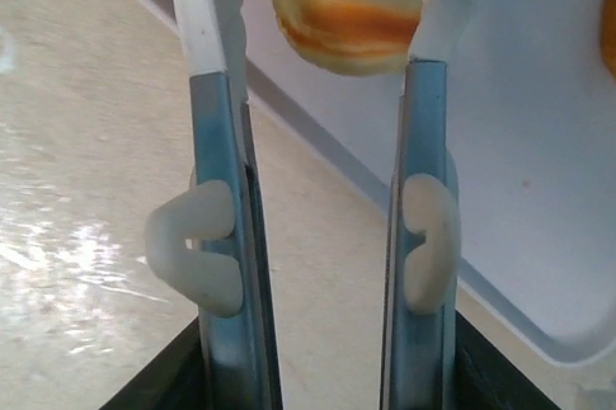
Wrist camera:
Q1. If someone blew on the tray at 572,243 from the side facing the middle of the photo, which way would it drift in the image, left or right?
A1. Right.

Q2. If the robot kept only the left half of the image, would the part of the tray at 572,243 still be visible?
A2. No.

